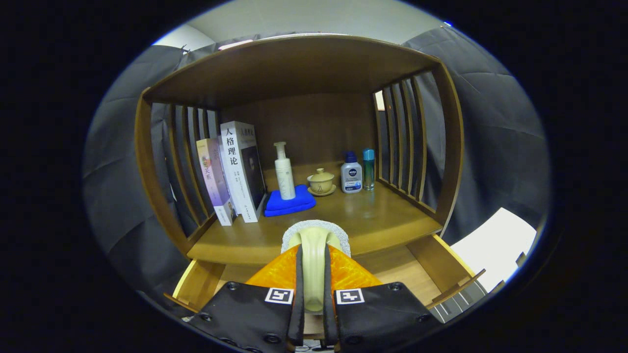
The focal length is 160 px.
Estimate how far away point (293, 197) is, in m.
0.451
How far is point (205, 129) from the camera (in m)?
0.369
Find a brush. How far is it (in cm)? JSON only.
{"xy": [314, 244], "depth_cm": 12.9}
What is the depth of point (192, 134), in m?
0.301
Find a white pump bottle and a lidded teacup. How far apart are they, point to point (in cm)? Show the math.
White pump bottle: pixel (283, 171), depth ≈ 42.9 cm
Lidded teacup: pixel (321, 183), depth ≈ 45.7 cm
Offset across the image ≈ 10.9 cm
Depth offset = 45.7 − 42.9 = 2.8 cm
Total distance = √(offset across the image² + depth offset²) = √(10.9² + 2.8²) = 11.3 cm
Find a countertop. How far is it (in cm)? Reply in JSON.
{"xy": [393, 221], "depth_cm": 31.1}
